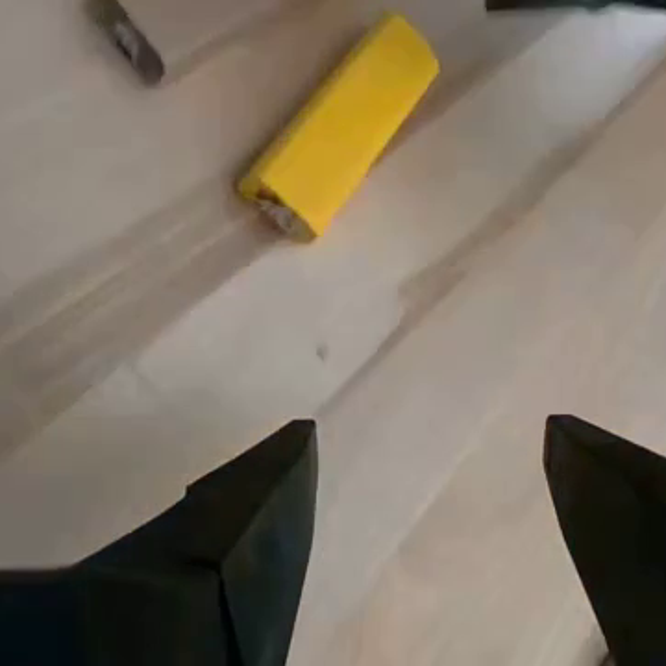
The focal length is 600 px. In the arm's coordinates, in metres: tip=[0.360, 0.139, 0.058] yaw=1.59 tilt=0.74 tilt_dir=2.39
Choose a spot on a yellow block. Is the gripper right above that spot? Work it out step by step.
Yellow block: at (308, 172)
Spot straight below the gripper: (282, 434)
Gap right in the image: about -0.002 m
Gap up in the image: about 0.069 m
Image right, in the arm's axes = (cos(yaw), sin(yaw)) = (cos(1.59), sin(1.59)) = (-0.019, 1.000)
Image up, in the arm's axes = (-sin(yaw), cos(yaw)) = (-1.000, -0.019)
Move = gap right * image right + gap up * image up = -0.002 * (-0.019, 1.000) + 0.069 * (-1.000, -0.019) = (-0.069, -0.003) m
Target = tip + move = (0.360, 0.139) + (-0.069, -0.003) = (0.291, 0.136) m
Distance to move = sqrt((-0.069)^2 + (-0.003)^2) = 0.069 m
Lined up (within 0.02 m)? 0.069 >= 0.02, so no
